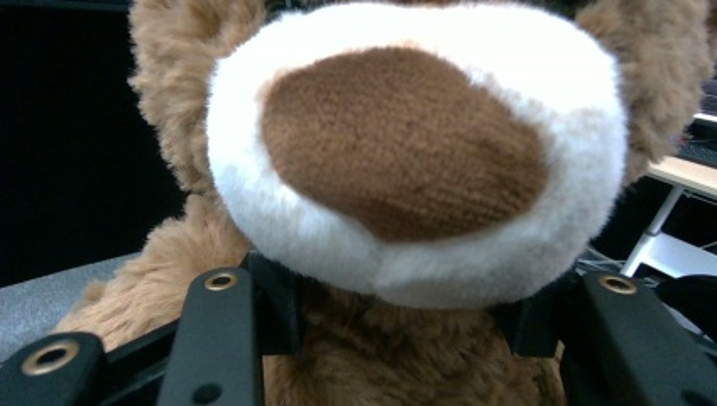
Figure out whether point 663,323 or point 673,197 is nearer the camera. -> Closer: point 663,323
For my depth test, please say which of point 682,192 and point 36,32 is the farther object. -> Farther: point 682,192
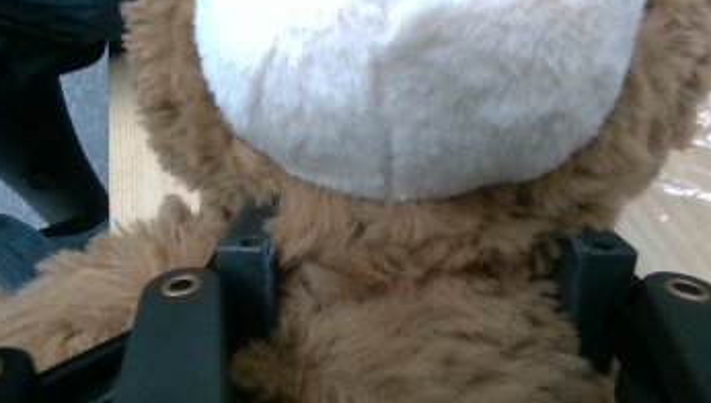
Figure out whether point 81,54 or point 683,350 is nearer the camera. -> Closer: point 683,350
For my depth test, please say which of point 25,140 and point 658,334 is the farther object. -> Farther: point 25,140
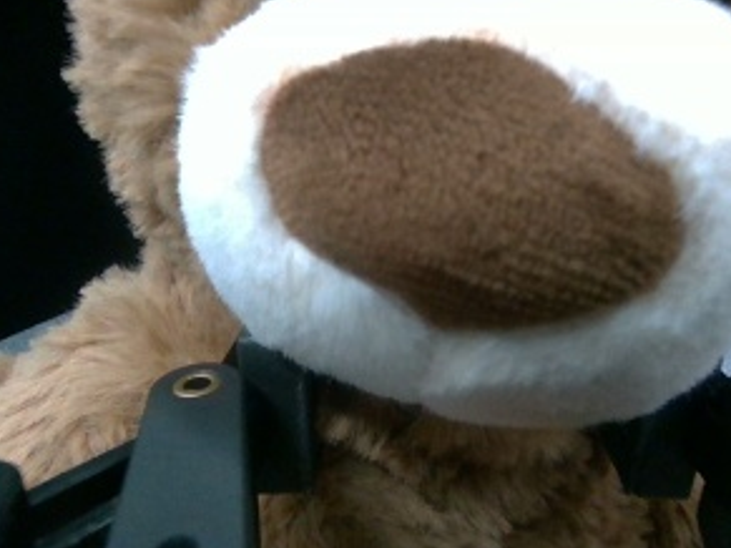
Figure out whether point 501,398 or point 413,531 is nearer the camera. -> Closer: point 501,398
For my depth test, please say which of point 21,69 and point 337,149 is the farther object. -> Farther: point 21,69
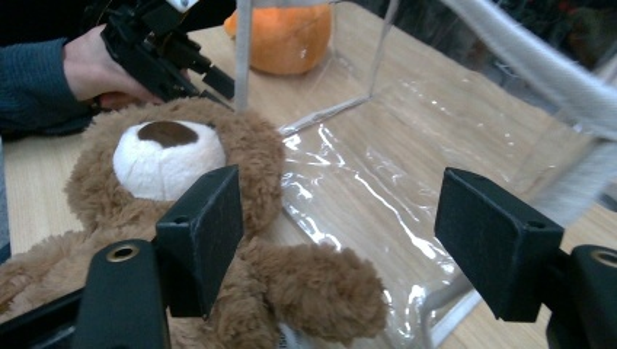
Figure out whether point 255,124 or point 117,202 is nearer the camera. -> Closer: point 117,202
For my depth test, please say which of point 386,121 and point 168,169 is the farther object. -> Farther: point 386,121
